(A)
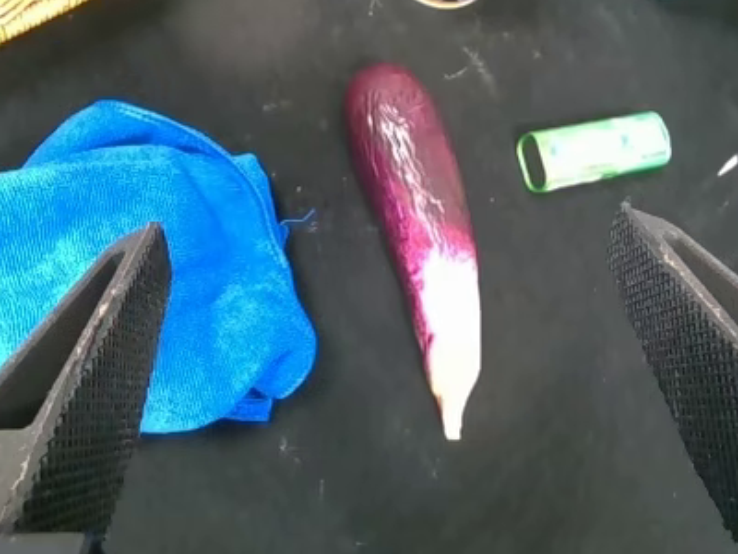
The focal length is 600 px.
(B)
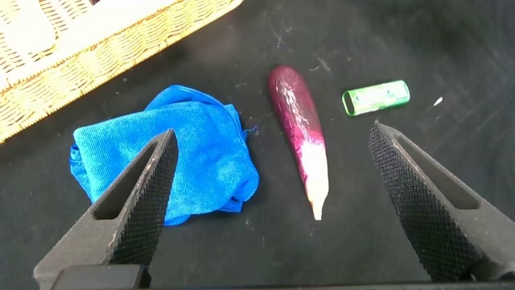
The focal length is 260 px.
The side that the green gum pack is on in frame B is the right.
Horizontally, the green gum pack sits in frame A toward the right.
